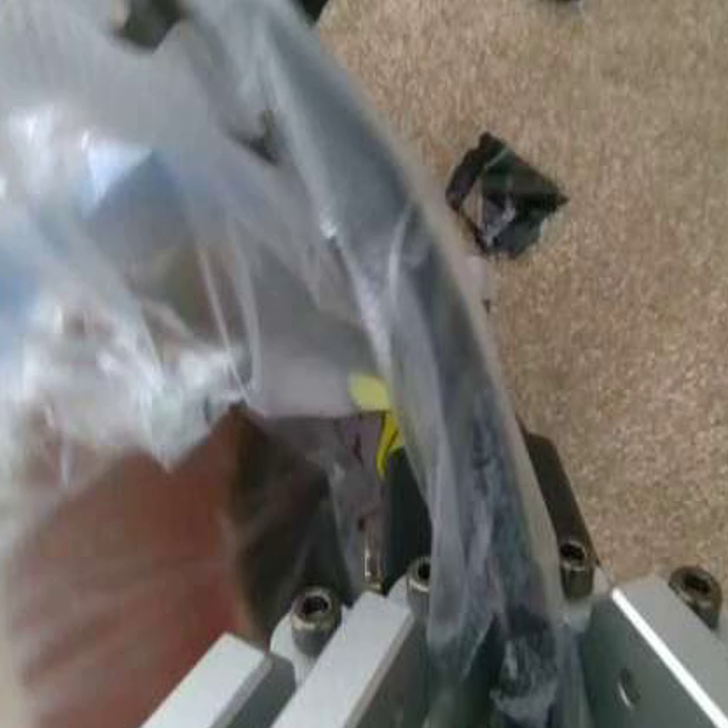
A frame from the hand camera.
How long do you think the small black scrap is? -> It's 6.3 centimetres long.
What distance separates the small black scrap from the camera? -> Its depth is about 33.5 centimetres.
